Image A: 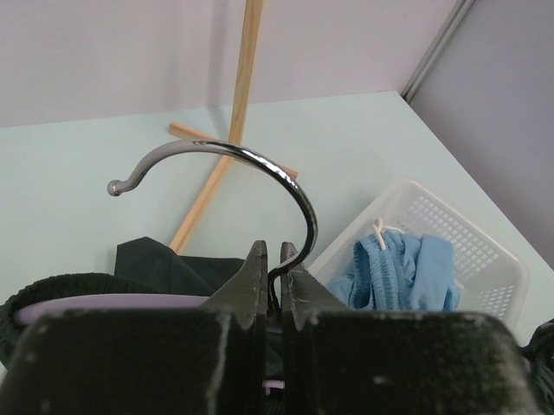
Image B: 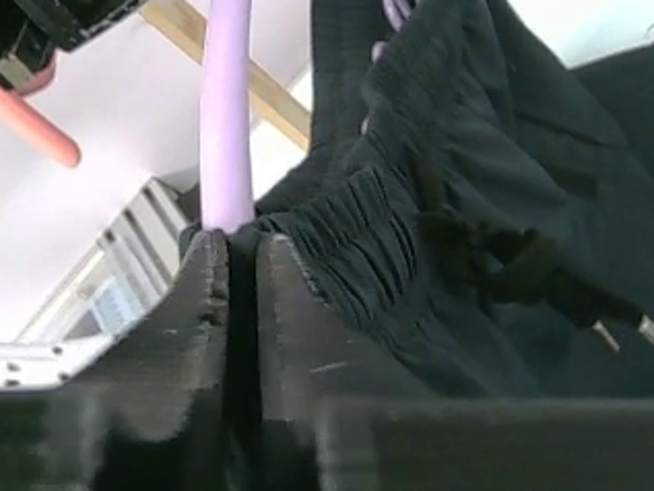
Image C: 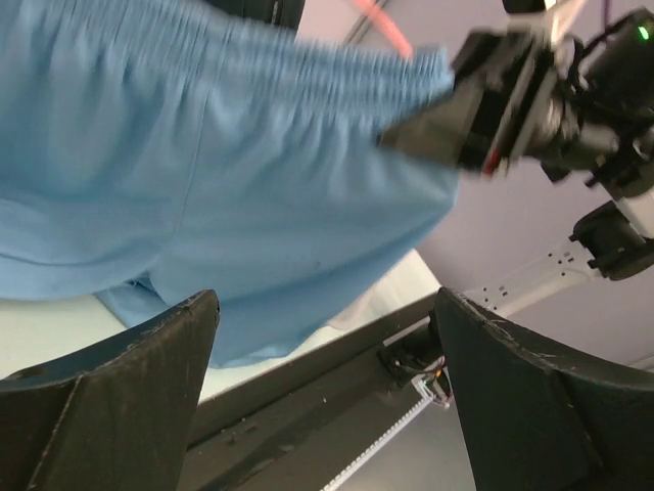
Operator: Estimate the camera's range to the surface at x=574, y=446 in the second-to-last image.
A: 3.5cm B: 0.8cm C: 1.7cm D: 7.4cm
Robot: A
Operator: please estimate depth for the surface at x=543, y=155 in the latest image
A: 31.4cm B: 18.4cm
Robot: A
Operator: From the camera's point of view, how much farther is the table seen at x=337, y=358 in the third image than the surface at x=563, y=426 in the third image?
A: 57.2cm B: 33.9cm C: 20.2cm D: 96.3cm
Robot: A
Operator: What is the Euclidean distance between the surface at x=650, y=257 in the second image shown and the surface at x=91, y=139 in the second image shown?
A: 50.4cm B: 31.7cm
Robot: A
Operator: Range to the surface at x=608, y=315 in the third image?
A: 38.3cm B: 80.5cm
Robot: B
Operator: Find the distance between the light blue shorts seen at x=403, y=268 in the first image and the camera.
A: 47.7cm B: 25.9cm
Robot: A
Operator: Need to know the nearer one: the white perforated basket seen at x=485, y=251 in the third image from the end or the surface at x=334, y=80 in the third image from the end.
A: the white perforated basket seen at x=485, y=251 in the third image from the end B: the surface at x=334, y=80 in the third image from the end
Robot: A
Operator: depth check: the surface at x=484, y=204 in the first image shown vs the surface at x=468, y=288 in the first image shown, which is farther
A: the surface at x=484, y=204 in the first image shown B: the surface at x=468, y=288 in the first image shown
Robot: A
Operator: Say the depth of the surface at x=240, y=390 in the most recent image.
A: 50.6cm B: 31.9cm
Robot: A
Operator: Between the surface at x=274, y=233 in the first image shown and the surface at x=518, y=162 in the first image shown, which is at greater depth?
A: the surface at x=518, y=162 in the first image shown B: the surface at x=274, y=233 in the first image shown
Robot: A
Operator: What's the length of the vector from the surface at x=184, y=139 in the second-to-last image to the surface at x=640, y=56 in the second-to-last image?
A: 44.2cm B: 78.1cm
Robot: A
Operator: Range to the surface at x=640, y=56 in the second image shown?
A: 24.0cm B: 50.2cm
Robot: B
